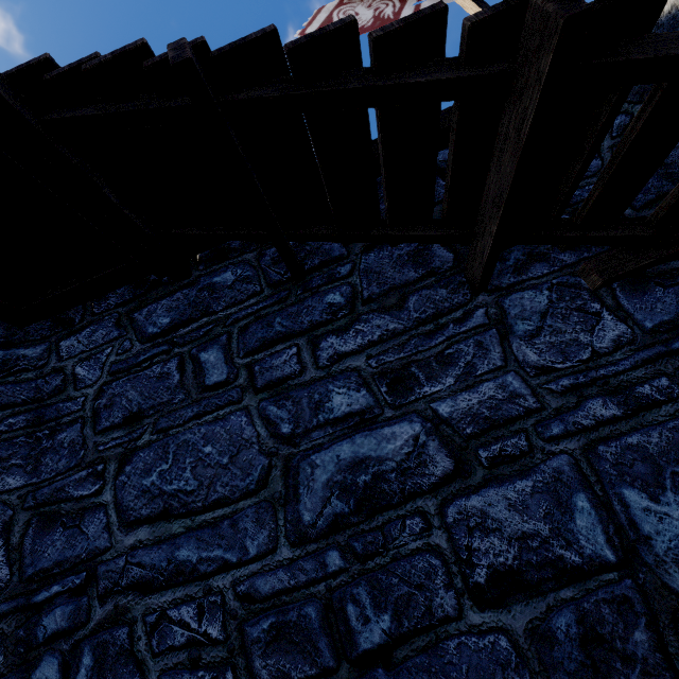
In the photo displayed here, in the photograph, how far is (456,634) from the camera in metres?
1.87

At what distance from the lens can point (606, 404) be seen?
2.17m

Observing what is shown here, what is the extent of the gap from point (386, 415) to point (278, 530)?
105 cm

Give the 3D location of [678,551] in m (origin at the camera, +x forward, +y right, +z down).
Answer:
(1.83, 1.83, 1.14)

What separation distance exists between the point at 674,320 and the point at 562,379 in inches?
33.4

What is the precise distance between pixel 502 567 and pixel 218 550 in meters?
1.78

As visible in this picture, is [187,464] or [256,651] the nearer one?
[256,651]

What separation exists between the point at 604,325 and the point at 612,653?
1.86 m

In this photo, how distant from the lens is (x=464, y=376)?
7.91ft

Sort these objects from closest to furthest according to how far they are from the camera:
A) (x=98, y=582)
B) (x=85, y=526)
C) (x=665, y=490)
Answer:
(x=665, y=490)
(x=98, y=582)
(x=85, y=526)

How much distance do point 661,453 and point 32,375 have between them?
16.1 feet

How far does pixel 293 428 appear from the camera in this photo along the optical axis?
2506mm

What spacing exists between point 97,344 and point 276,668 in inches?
115

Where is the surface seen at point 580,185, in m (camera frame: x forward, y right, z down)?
(2.83, 2.01, -1.29)

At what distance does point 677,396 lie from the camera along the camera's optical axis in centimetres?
211

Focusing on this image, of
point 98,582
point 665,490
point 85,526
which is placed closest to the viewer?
point 665,490

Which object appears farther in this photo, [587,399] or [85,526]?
[85,526]

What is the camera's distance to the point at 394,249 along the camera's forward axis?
9.66 ft

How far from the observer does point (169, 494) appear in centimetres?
249

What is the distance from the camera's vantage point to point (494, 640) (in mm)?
1833

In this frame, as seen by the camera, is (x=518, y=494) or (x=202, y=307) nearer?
(x=518, y=494)

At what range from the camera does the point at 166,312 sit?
10.4 ft

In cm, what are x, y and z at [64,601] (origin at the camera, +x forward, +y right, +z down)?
(235, -190, 181)
